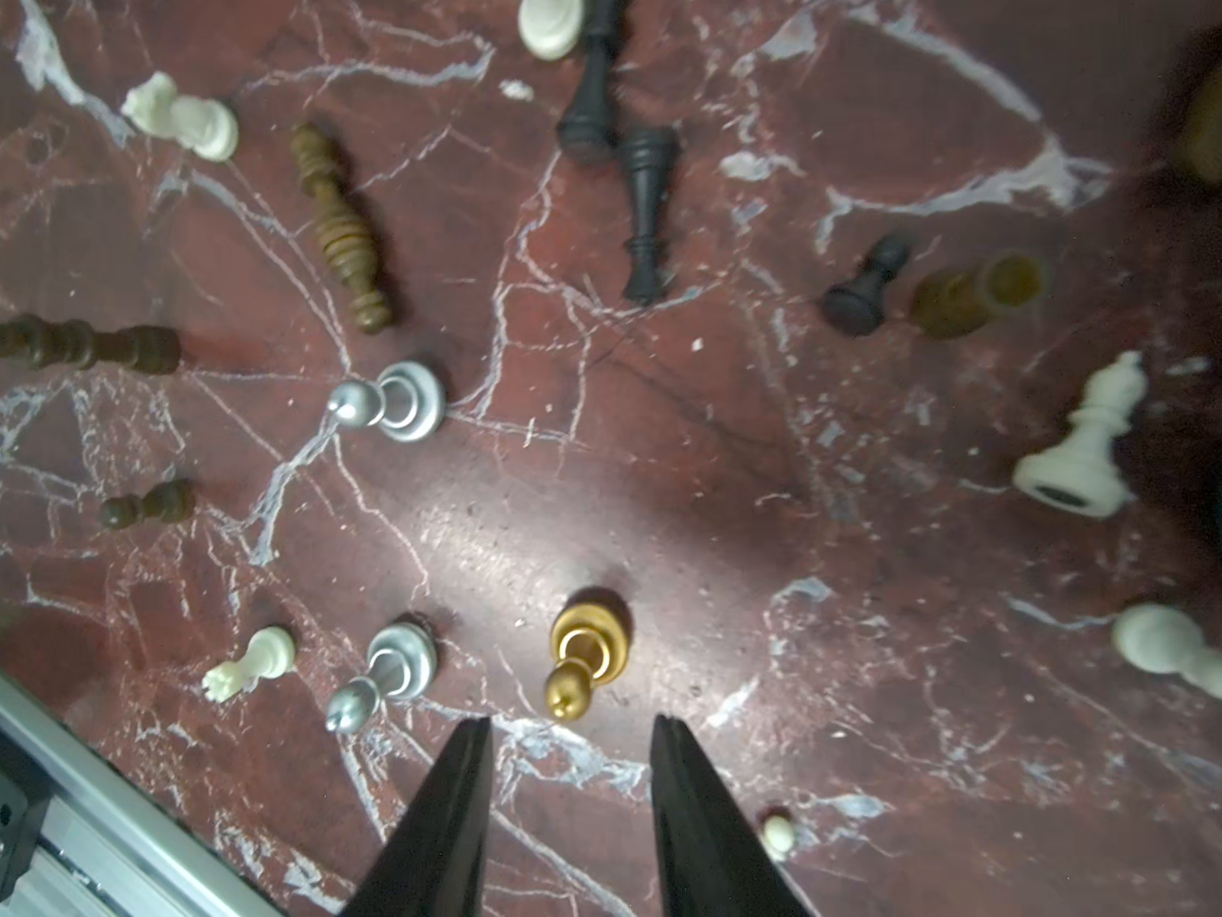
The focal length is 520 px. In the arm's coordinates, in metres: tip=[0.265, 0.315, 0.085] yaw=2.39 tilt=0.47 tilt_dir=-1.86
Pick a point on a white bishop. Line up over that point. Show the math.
White bishop: pixel (1084, 443)
Where the gripper would land: (618, 613)
Gap right in the picture: about 0.114 m
Gap up in the picture: about 0.052 m
Picture right, in the arm's axes = (cos(yaw), sin(yaw)) = (cos(2.39), sin(2.39)) = (-0.731, 0.683)
Picture up, in the arm's axes = (-sin(yaw), cos(yaw)) = (-0.683, -0.731)
Move = gap right * picture right + gap up * picture up = 0.114 * (-0.731, 0.683) + 0.052 * (-0.683, -0.731) = (-0.119, 0.040) m
Goal = tip + move = (0.265, 0.315) + (-0.119, 0.040) = (0.146, 0.355) m
Length of the move = sqrt((-0.119)^2 + 0.040^2) = 0.126 m
Already lined up (within 0.02 m)? 0.126 >= 0.02, so no
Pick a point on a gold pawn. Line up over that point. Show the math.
Gold pawn: pixel (584, 652)
Where the gripper would land: (618, 613)
Gap right in the picture: about -0.009 m
Gap up in the picture: about -0.009 m
Picture right, in the arm's axes = (cos(yaw), sin(yaw)) = (cos(2.39), sin(2.39)) = (-0.731, 0.683)
Picture up, in the arm's axes = (-sin(yaw), cos(yaw)) = (-0.683, -0.731)
Move = gap right * picture right + gap up * picture up = -0.009 * (-0.731, 0.683) + (-0.009) * (-0.683, -0.731) = (0.013, 0.000) m
Goal = tip + move = (0.265, 0.315) + (0.013, 0.000) = (0.278, 0.315) m
Length of the move = sqrt(0.013^2 + 0.000^2) = 0.013 m
Already lined up (within 0.02 m)? 0.013 < 0.02, so yes
